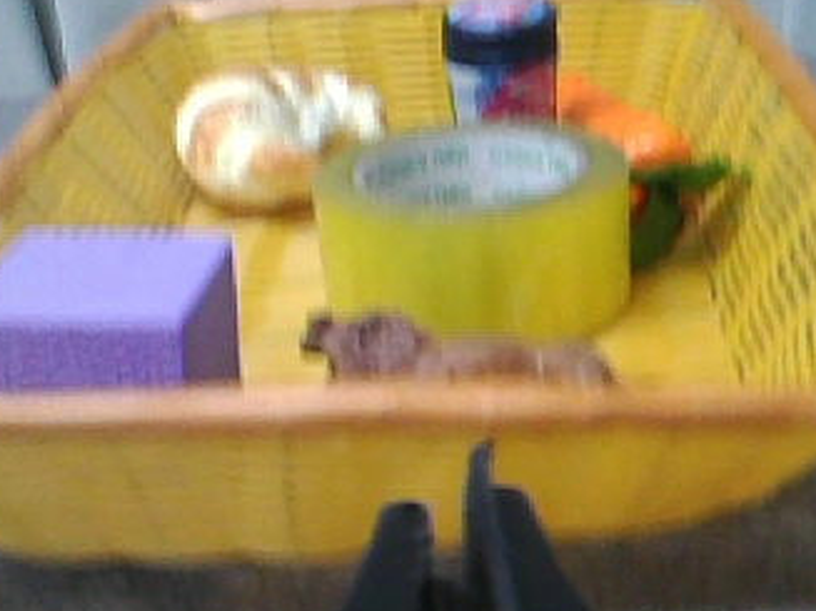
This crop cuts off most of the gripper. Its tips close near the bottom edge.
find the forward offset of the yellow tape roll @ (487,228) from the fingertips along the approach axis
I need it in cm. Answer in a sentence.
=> The forward offset of the yellow tape roll @ (487,228) from the gripper's fingertips along the approach axis is 26.0 cm.
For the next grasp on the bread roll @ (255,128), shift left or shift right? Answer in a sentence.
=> To center on the bread roll @ (255,128), the arm must translate left.
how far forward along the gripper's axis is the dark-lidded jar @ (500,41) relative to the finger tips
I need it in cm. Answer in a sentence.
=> Along where the gripper points, the separation between its tips and the dark-lidded jar @ (500,41) is 39.1 cm.
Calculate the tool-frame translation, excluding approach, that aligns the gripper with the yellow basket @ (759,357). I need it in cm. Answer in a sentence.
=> To line the gripper up with the yellow basket @ (759,357) in its own frame, it should move 9.2 cm right and 8.6 cm down.
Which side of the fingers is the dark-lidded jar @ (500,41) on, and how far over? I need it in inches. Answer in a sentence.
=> The lateral shift required before the jaws line up with the dark-lidded jar @ (500,41) is 0.8 in right.
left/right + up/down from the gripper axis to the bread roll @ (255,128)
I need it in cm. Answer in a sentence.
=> In the tool frame, pointing the fingers straight at the bread roll @ (255,128) calls for a shift of 8.1 cm left and 6.0 cm down.
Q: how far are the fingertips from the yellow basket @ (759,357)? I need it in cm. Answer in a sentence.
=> Measured from the fingertips, the yellow basket @ (759,357) is 26.7 cm away.
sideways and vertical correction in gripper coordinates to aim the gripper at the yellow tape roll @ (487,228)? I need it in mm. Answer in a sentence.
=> To line the gripper up with the yellow tape roll @ (487,228) in its own frame, it should move 12 mm right and 54 mm down.
